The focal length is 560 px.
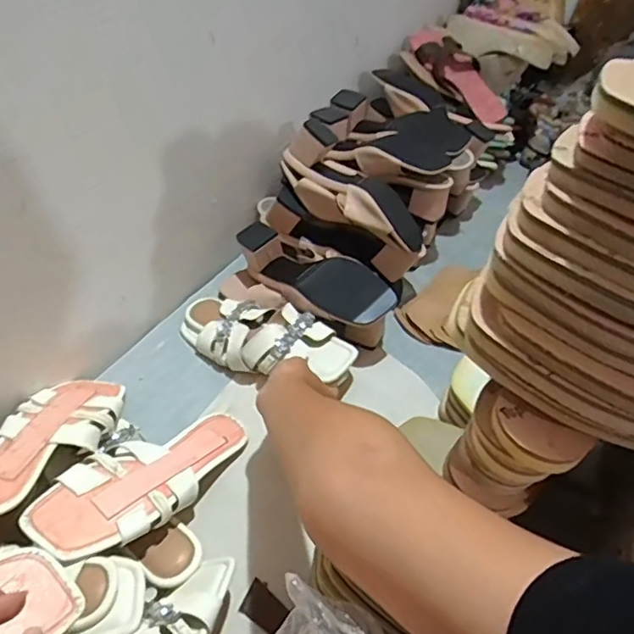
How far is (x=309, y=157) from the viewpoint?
0.805m

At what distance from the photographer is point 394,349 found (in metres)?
0.822

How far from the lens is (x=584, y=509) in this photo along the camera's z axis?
1.435 feet

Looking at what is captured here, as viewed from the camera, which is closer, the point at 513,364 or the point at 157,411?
the point at 513,364

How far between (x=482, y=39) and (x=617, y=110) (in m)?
1.006

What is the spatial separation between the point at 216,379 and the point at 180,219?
21.1 cm

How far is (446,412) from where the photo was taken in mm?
526

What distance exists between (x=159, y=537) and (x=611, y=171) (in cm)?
49.1

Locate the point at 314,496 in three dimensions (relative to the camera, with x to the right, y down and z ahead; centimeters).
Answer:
(-0.2, 10.6, 33.1)

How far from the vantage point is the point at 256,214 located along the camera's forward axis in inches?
34.50

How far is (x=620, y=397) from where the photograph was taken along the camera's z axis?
252 mm

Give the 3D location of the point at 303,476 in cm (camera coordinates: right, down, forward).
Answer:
(-0.8, 10.1, 35.6)

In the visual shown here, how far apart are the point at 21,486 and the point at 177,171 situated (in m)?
0.384

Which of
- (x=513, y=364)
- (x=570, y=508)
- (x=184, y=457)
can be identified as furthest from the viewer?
(x=184, y=457)

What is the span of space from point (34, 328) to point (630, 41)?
156.8 centimetres

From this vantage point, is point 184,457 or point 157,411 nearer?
point 184,457

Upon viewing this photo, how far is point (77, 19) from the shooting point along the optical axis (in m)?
0.471

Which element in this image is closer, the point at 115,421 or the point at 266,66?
the point at 115,421

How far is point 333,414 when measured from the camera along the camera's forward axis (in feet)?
1.327

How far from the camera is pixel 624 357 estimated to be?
0.816 feet

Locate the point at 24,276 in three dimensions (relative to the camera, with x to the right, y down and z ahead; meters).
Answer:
(-0.280, -0.039, 0.537)

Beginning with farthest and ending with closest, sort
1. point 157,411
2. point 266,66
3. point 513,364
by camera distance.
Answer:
point 266,66 → point 157,411 → point 513,364

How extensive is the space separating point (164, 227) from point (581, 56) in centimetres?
139.0
